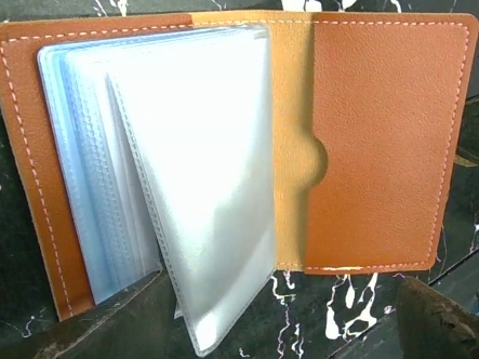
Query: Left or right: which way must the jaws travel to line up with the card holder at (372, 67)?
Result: right
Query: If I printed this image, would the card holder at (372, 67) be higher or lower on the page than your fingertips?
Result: higher
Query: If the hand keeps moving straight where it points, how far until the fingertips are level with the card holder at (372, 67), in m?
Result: 0.06 metres
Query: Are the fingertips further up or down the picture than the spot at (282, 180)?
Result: down
